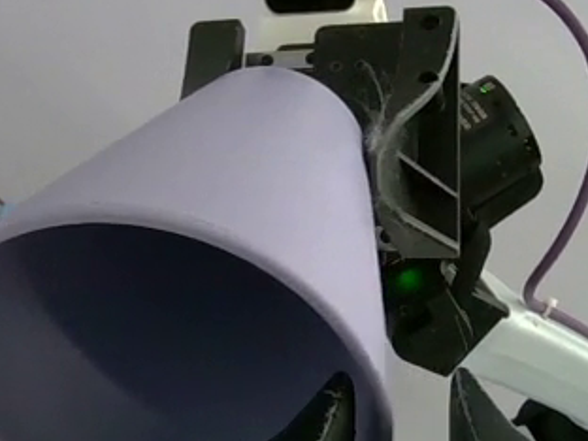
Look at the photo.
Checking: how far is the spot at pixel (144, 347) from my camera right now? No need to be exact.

19 centimeters

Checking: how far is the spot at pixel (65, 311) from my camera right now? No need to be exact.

18 centimeters

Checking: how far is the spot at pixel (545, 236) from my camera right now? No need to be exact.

79 centimeters

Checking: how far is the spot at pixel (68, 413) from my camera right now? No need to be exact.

17 centimeters

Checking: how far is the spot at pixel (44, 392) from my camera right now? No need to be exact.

17 centimeters

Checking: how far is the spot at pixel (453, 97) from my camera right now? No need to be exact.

29 centimeters

